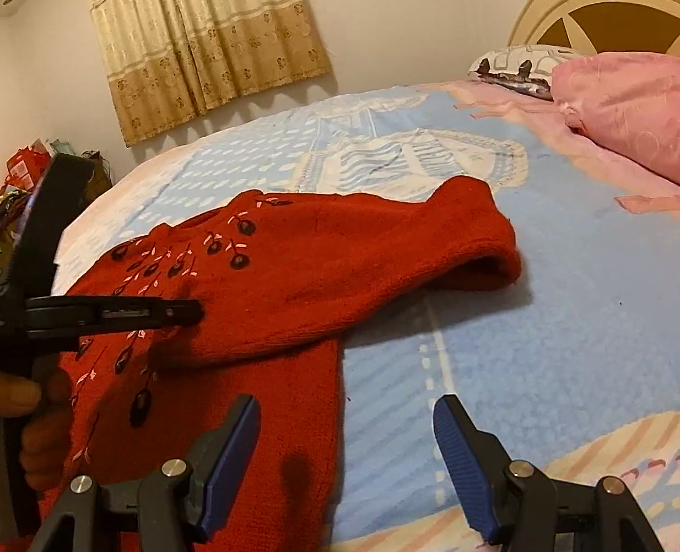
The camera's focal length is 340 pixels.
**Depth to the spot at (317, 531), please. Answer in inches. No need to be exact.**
Around 4 in.

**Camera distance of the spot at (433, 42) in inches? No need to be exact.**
Around 69 in.

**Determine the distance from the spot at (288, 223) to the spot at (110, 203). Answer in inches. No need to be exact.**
Around 34 in.

